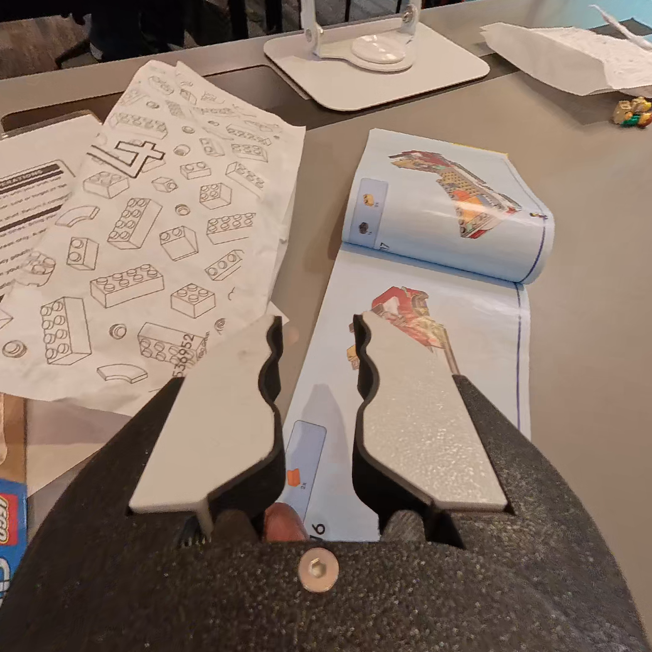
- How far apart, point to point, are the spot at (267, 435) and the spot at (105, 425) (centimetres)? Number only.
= 14
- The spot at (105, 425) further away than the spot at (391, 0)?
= No.
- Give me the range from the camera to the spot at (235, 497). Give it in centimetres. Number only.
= 6
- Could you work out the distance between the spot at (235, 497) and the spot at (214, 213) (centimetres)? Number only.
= 16
